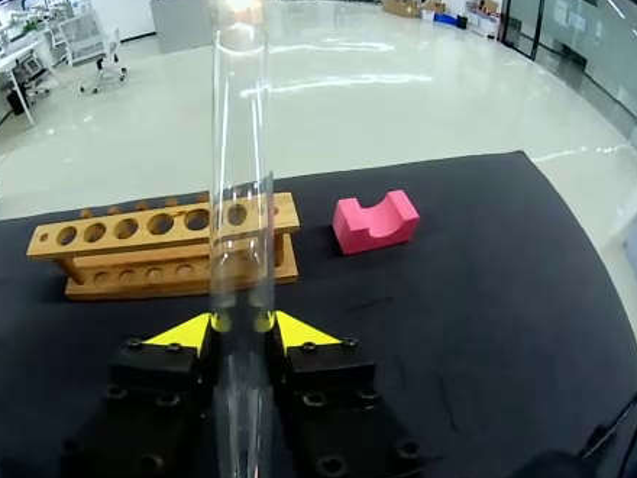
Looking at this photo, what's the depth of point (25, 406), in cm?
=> roughly 16 cm
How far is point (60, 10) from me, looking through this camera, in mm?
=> roughly 2282 mm
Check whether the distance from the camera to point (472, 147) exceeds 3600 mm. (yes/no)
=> no
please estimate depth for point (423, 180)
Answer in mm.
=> roughly 401 mm
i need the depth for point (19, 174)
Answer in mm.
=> roughly 1434 mm
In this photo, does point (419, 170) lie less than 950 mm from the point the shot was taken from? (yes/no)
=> yes
